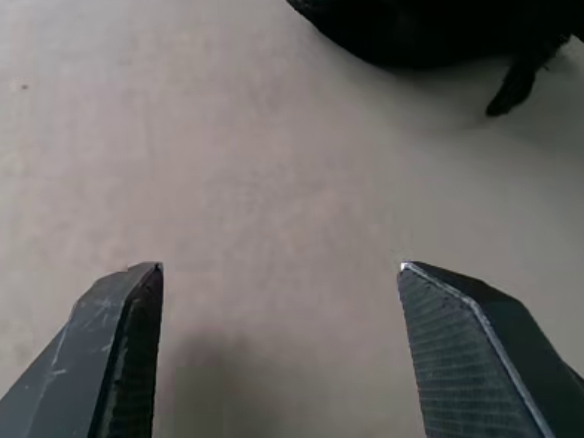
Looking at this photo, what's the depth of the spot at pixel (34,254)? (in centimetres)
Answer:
11.6
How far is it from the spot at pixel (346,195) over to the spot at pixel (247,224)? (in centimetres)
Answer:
2.9
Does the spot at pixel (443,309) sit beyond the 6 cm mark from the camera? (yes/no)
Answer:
Yes.
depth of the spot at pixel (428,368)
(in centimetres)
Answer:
9.3
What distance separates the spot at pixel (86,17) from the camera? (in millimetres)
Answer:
169
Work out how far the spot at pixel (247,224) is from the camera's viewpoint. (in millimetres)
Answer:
136
